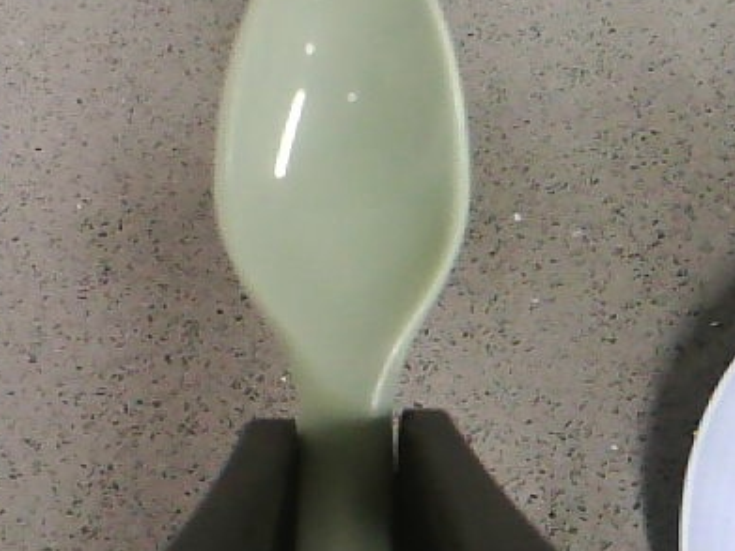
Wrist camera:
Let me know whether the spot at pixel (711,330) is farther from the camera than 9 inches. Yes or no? Yes
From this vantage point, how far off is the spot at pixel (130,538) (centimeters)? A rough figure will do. 33 centimeters
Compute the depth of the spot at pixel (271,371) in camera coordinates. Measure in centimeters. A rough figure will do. 34 centimeters
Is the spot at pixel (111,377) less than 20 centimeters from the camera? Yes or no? No
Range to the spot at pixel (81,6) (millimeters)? 385 millimeters
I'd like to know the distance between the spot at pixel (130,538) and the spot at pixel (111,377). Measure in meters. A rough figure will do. 0.06 meters
